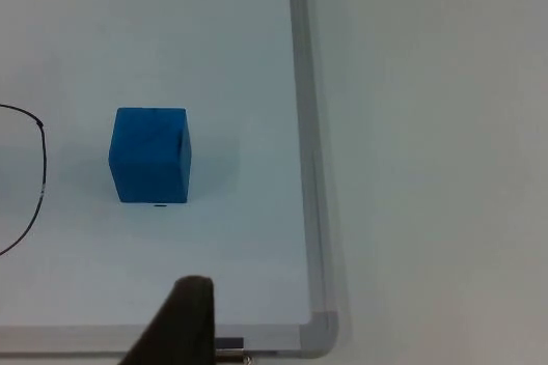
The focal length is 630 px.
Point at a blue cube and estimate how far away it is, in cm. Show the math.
Position in the image: (152, 152)
Edge pixels: (149, 108), (149, 202)
Apparent size = 202 - 108 = 94 px
Physical size ≈ 6.6 cm
Distance = focal length × physical size / apparent size = 630 × 6.6 / 94 = 44.2 cm
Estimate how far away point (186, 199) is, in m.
0.45
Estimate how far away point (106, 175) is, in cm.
46.8
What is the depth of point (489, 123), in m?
0.49
